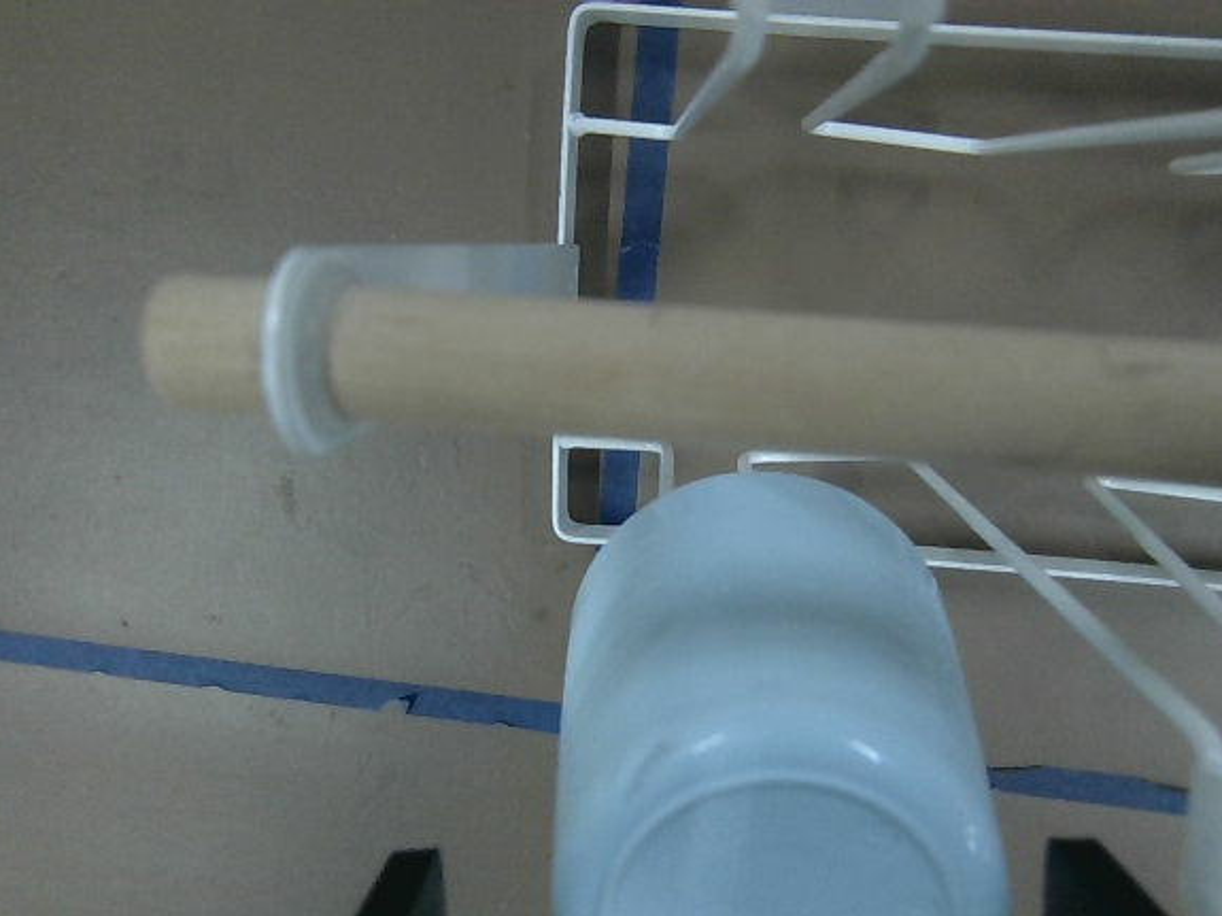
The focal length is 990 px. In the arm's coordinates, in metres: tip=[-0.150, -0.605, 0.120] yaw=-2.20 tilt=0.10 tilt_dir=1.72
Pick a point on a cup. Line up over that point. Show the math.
Cup: at (781, 851)
Spot straight below the gripper: (737, 866)
Gap right in the picture ≈ 0.005 m
Gap up in the picture ≈ 0.024 m
Picture right, in the arm's axes = (cos(yaw), sin(yaw)) = (cos(-2.20), sin(-2.20)) = (-0.589, -0.808)
Picture up, in the arm's axes = (-sin(yaw), cos(yaw)) = (0.808, -0.589)
Move = gap right · picture right + gap up · picture up = 0.005 · (-0.589, -0.808) + 0.024 · (0.808, -0.589) = (0.016, -0.018) m
New position = tip + move = (-0.150, -0.605) + (0.016, -0.018) = (-0.134, -0.623) m
Distance to move = √(0.016² + (-0.018)²) = 0.024 m
Lined up already (within 0.02 m)? 0.024 ≥ 0.02, so no
